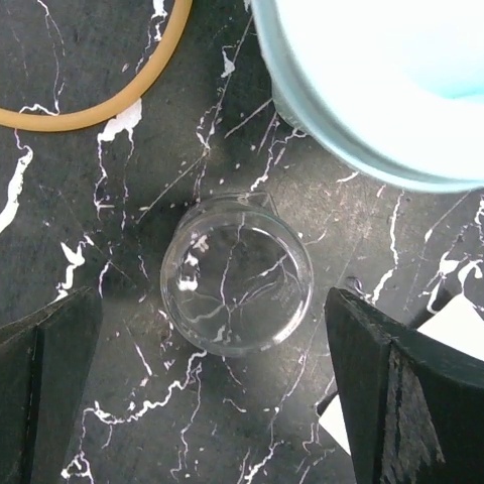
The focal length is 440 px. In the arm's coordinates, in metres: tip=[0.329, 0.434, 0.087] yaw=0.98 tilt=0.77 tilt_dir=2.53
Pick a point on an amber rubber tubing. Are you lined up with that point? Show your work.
Amber rubber tubing: pixel (71, 121)
Where the gripper would land if lowered vertically: (210, 298)
Offset right in the image ≈ -0.064 m
Offset up in the image ≈ 0.069 m
Image right, in the arm's axes = (cos(yaw), sin(yaw)) = (cos(0.98), sin(0.98)) = (0.557, 0.830)
Image up, in the arm's axes = (-sin(yaw), cos(yaw)) = (-0.830, 0.557)
Move = offset right × image right + offset up × image up = -0.064 × (0.557, 0.830) + 0.069 × (-0.830, 0.557) = (-0.093, -0.015) m
Target = tip + move = (0.329, 0.434) + (-0.093, -0.015) = (0.236, 0.419) m
Distance to move = √((-0.093)² + (-0.015)²) = 0.094 m
Lined up (within 0.02 m)? 0.094 ≥ 0.02, so no
